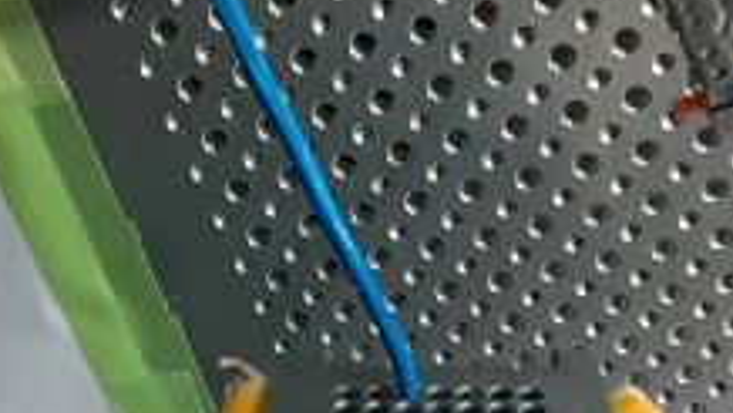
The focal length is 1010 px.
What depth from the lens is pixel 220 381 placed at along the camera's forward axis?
16.20 inches

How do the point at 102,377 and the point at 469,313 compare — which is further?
the point at 102,377

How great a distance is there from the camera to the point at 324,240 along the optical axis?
0.37 m

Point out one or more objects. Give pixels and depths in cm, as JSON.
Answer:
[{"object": "perforated table", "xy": [553, 213], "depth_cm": 35.1}]

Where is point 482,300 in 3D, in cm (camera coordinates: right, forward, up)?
(4.3, 37.5, -3.5)

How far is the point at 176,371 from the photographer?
41.1cm

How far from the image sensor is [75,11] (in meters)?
0.33

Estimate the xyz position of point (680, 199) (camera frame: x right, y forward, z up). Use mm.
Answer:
(108, 343, 2)

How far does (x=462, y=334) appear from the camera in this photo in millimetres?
388

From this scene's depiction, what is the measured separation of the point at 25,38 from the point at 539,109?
6.62 inches

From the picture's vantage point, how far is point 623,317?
0.37 meters

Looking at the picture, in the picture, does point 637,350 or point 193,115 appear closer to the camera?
point 193,115

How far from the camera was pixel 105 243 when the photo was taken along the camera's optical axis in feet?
1.25

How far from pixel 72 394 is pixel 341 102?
0.18m

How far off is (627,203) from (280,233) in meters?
0.12

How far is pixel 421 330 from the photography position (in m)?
0.39

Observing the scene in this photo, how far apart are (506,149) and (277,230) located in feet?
0.29

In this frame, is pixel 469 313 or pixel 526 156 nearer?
pixel 526 156
